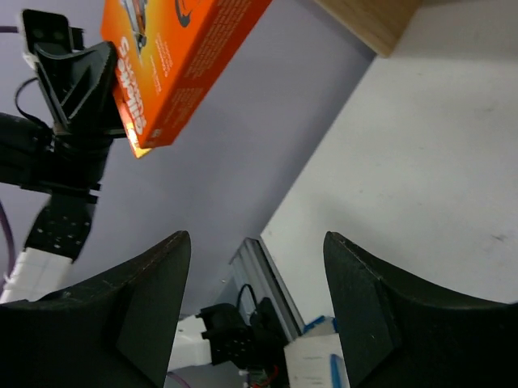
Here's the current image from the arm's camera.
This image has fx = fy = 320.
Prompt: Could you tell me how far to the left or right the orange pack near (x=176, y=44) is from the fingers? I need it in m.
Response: Left: 0.041 meters.

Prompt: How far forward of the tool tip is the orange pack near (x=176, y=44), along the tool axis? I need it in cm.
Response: ~9.2 centimeters.

